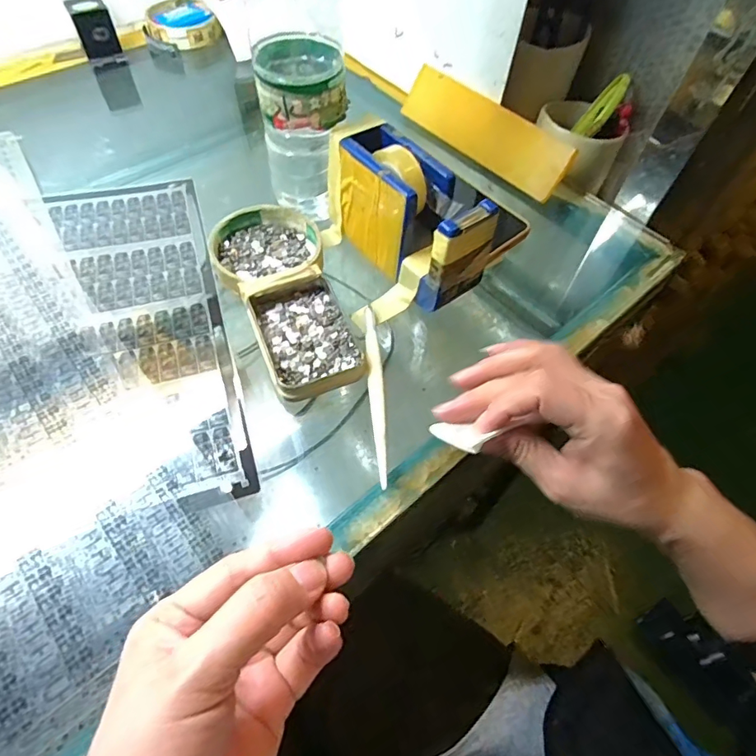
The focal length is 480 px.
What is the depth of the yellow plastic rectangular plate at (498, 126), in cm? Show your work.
Edge pixels: (411, 88), (562, 180)
Physical size across the view ~ 16.6 cm
Apparent size = sqrt((562 - 411)**2 + (180 - 88)**2) = 177 px
Distance from the camera = focal length * physical size / apparent size = 480 * 16.6 / 177 = 45.0 cm
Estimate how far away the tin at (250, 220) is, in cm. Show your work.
Edge pixels: (210, 262), (318, 228)
Physical size across the view ~ 8.7 cm
Apparent size = sqrt((318 - 210)**2 + (262 - 228)**2) = 113 px
Distance from the camera = focal length * physical size / apparent size = 480 * 8.7 / 113 = 37.0 cm
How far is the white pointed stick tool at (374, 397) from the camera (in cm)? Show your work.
Edge pixels: (370, 305), (382, 489)
Physical size across the view ~ 12.0 cm
Apparent size = sqrt((382 - 370)**2 + (489 - 305)**2) = 184 px
Distance from the camera = focal length * physical size / apparent size = 480 * 12.0 / 184 = 31.3 cm
